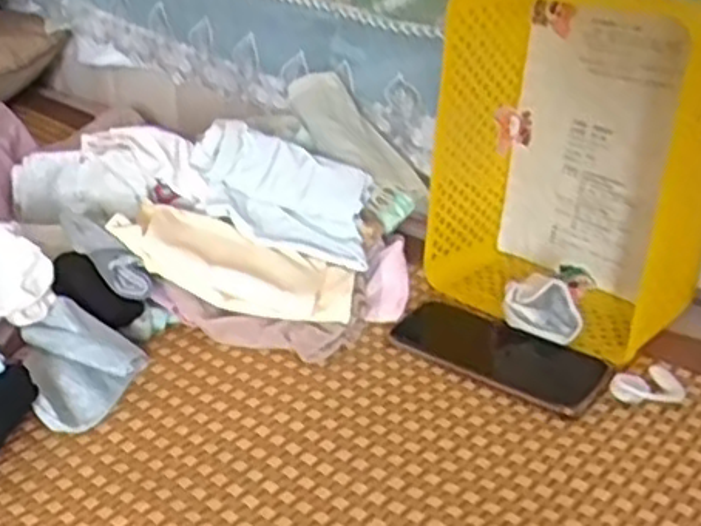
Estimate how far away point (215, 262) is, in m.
0.74
